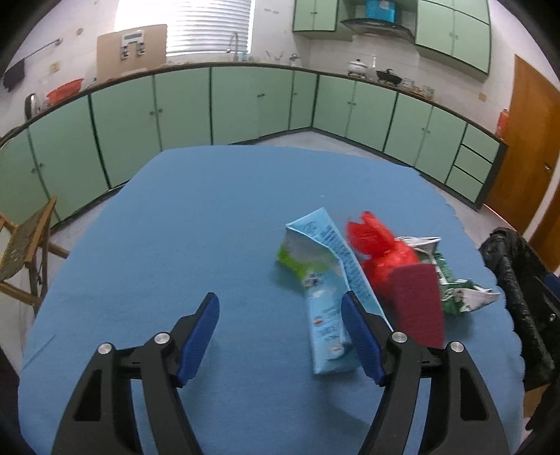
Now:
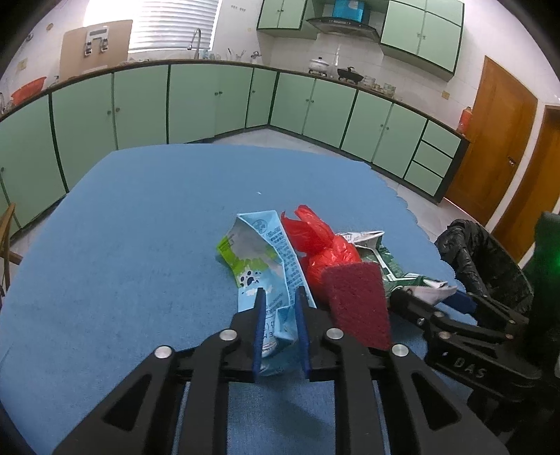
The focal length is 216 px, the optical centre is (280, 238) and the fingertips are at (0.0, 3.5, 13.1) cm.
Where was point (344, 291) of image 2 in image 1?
[407, 291]
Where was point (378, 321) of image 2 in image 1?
[436, 321]
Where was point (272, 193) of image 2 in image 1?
[325, 197]
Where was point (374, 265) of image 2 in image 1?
[433, 268]
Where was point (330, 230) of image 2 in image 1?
[392, 234]
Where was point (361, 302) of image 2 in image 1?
[422, 303]
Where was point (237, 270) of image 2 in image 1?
[300, 274]
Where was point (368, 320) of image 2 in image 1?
[427, 320]
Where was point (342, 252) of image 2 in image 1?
[404, 255]
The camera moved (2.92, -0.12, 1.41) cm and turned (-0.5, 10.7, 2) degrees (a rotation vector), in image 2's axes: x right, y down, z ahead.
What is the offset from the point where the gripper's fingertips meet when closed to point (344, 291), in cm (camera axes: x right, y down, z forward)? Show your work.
Match in image 1: (407, 291)
Lens distortion: too large to triangulate
Depth by eye ≈ 13.5 cm
Right of the camera ≈ 4.3 cm
Down from the camera ≈ 3.5 cm
Offset = (right, down, depth) - fingertips = (4.3, 3.5, 13.5) - (0.0, 3.5, 13.1) = (4.3, 0.0, 0.4) cm
Would closing now pinch that exact spot? maybe
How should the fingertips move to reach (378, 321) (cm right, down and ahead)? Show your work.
Match in image 1: (436, 321)
Lens distortion: too large to triangulate
Depth by eye ≈ 12.6 cm
Right of the camera ≈ 6.6 cm
Down from the camera ≈ 5.5 cm
Offset = (right, down, depth) - fingertips = (6.6, 5.5, 12.6) - (0.0, 3.5, 13.1) = (6.6, 2.0, -0.5) cm
Would closing now pinch that exact spot? no
